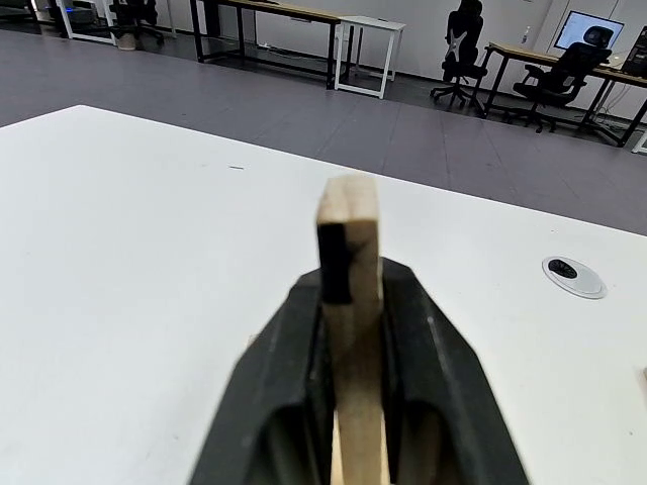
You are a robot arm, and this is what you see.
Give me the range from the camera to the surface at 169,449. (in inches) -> around 6.3 in
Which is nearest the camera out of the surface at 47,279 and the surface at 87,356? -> the surface at 87,356
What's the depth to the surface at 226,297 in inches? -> around 9.6 in
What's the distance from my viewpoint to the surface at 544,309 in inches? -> around 11.5 in
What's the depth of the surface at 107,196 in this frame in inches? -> around 12.9 in
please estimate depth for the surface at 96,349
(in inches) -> around 7.8 in
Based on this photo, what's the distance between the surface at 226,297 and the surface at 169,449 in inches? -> around 4.3 in
